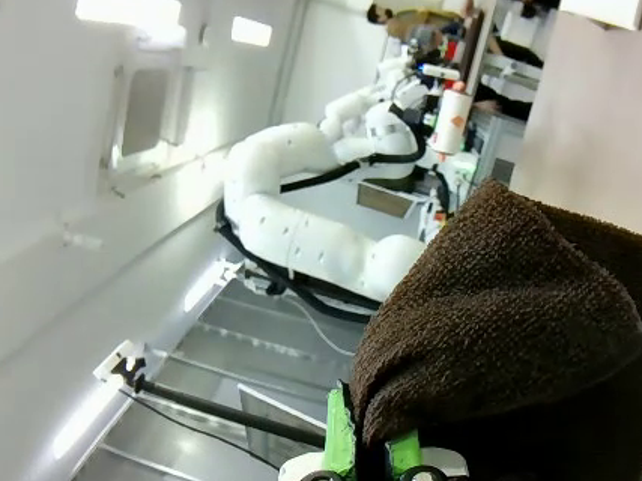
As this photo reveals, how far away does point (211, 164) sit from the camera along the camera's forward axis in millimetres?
4386

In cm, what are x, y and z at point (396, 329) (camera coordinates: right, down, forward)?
(1.8, 2.1, 12.9)

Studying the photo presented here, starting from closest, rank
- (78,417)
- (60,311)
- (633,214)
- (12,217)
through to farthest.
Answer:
1. (633,214)
2. (12,217)
3. (60,311)
4. (78,417)

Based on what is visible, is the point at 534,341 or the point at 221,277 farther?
the point at 221,277

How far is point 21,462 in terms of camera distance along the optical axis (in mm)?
2568

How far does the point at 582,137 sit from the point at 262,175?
23.15 inches

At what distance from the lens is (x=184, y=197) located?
4.049 m

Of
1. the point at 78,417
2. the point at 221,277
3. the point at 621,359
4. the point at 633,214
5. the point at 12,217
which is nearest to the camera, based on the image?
the point at 621,359

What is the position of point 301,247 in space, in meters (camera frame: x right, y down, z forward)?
(-0.034, 0.012, 0.958)

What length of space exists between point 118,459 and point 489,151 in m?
2.862

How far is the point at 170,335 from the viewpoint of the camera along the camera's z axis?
439.1cm

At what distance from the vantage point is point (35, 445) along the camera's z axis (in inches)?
106.19

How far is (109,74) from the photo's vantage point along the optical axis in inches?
102.57

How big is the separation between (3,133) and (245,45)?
8.501ft

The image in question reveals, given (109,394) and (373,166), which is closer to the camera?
(373,166)

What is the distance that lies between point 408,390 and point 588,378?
1.71 inches

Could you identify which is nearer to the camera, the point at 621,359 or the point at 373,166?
the point at 621,359

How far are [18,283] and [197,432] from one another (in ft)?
5.946

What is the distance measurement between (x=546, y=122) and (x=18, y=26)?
1961 mm

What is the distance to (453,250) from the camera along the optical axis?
13.3 cm

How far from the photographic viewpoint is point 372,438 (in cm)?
11.8

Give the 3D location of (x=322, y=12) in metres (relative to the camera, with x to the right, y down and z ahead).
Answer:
(-0.005, -2.331, 5.308)

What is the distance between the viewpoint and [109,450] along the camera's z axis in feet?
10.557
